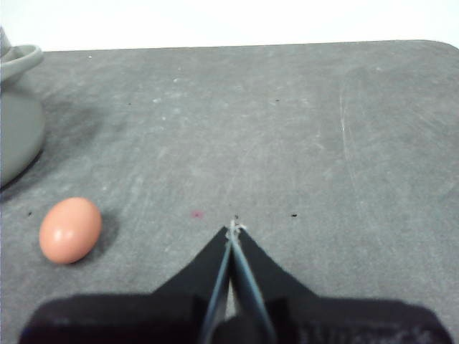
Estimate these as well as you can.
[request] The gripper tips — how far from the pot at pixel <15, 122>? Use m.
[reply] 0.291 m away.
